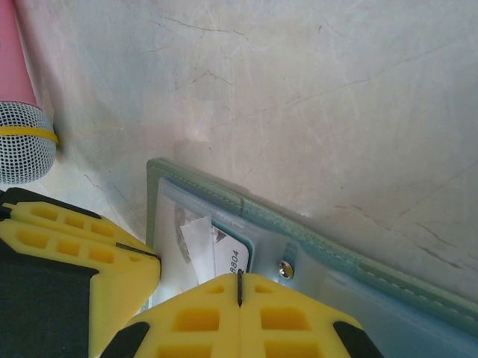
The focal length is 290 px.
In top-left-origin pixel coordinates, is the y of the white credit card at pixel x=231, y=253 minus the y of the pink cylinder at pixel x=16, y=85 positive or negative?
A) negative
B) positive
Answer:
B
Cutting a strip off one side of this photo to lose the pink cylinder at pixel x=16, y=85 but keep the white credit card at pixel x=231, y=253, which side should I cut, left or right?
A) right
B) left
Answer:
B
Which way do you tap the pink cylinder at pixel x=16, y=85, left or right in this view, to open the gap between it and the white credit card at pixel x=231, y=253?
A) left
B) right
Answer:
A
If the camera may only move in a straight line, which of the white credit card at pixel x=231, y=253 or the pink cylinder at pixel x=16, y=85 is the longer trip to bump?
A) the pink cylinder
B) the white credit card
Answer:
A
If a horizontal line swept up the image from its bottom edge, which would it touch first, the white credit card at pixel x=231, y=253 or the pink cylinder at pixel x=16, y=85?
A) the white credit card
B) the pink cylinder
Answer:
A
